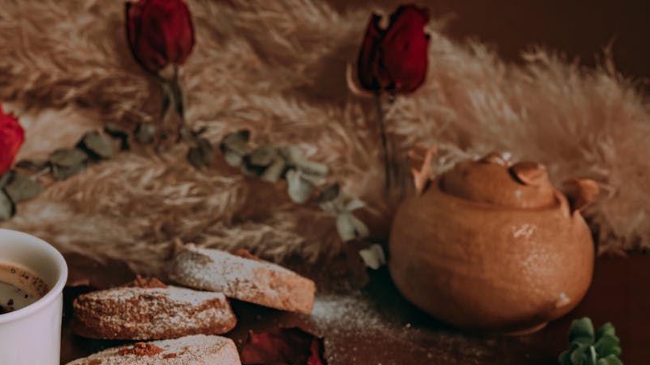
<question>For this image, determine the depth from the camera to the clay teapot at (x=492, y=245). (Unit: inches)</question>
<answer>24.2</answer>
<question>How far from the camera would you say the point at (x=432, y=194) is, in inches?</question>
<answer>25.1</answer>
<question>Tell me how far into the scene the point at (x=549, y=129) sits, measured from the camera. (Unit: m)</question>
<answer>0.749</answer>
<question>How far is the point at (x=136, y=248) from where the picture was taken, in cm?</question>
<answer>70.6</answer>
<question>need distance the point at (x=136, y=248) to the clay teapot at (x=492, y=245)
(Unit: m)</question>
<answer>0.188</answer>
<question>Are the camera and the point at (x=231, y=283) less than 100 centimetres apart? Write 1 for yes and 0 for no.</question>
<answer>1</answer>
